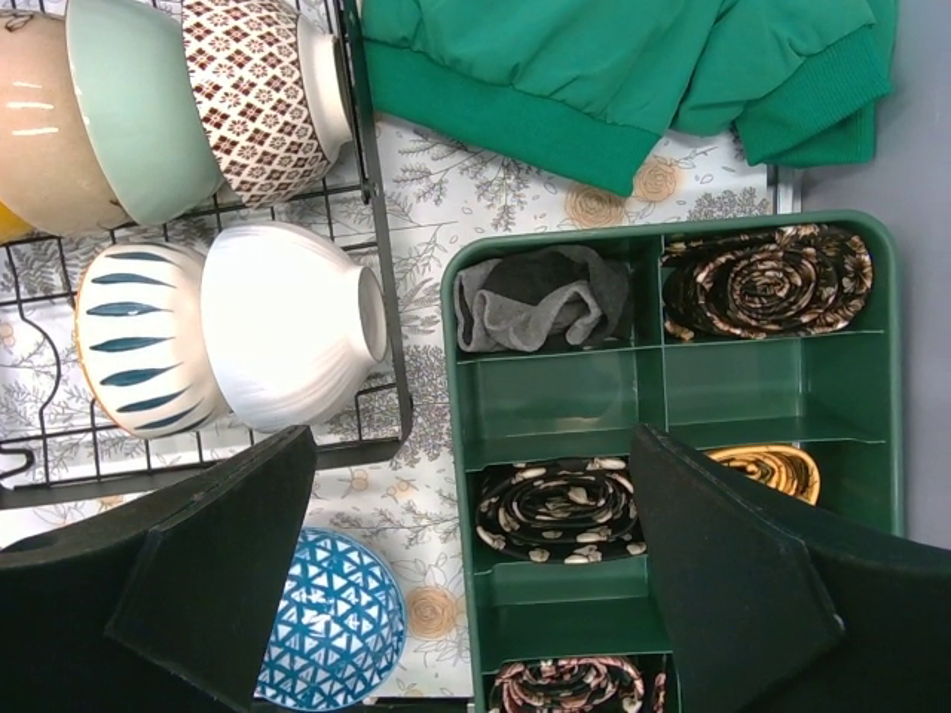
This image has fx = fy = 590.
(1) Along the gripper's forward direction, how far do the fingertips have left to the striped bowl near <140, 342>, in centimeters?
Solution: 10.6 cm
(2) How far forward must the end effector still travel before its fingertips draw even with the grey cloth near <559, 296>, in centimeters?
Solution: 14.9 cm
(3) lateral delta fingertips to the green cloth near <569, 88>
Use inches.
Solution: 2.1 in right
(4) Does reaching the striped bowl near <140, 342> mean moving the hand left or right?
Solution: left
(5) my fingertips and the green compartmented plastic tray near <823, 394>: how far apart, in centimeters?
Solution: 30.5 cm
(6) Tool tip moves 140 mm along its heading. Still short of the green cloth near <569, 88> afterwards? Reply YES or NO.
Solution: YES
